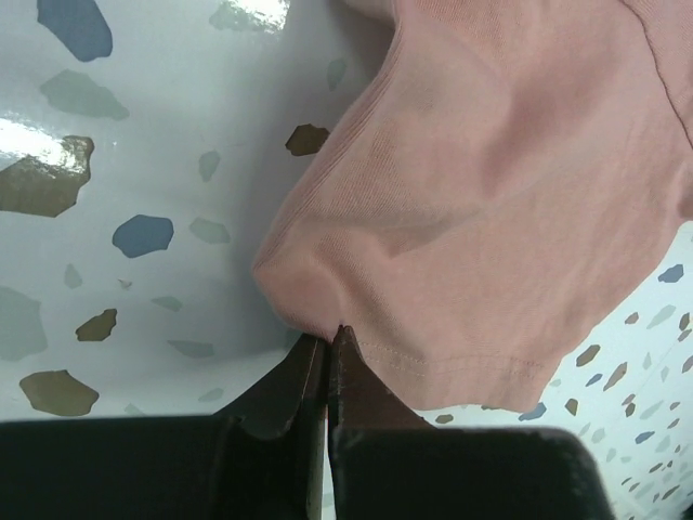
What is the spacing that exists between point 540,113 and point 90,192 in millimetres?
136

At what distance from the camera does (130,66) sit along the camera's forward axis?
98mm

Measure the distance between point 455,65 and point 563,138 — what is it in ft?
0.171

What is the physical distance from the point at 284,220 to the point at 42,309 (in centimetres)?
7.0

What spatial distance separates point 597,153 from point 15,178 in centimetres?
18.3

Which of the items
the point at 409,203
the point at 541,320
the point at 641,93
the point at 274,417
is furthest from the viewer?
the point at 541,320

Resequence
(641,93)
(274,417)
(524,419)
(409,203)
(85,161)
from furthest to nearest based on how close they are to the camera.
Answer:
1. (524,419)
2. (641,93)
3. (409,203)
4. (85,161)
5. (274,417)

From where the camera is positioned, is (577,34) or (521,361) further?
(521,361)

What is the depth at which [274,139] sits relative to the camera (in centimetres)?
11.7

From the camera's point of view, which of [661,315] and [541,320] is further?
[661,315]

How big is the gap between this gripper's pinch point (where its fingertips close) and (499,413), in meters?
0.119

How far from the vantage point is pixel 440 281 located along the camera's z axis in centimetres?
16.0

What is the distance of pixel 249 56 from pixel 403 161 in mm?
49

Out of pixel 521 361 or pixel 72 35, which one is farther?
pixel 521 361

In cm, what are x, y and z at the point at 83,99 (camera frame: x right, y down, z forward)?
(-6.3, -3.8, 9.7)

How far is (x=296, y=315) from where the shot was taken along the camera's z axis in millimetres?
132

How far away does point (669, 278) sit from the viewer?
0.722 feet

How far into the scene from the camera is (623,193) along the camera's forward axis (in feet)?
0.573

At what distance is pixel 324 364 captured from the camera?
4.20 inches

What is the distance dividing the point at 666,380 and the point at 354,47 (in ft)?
0.951

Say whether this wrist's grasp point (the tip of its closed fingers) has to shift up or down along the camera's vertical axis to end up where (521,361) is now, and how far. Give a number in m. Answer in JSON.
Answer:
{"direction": "down", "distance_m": 0.021}

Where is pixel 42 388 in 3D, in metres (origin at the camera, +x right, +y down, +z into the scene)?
(-0.092, 0.037, 0.124)

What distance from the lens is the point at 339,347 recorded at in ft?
0.384

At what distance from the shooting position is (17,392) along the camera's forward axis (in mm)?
122

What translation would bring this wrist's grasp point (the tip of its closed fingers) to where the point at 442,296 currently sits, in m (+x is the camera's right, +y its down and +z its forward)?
(0.043, -0.012, 0.015)

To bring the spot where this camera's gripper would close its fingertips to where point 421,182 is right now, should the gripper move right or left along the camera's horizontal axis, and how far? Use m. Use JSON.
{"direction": "right", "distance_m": 0.028}

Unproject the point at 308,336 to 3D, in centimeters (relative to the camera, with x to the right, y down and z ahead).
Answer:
(-1.4, 2.2, 12.8)
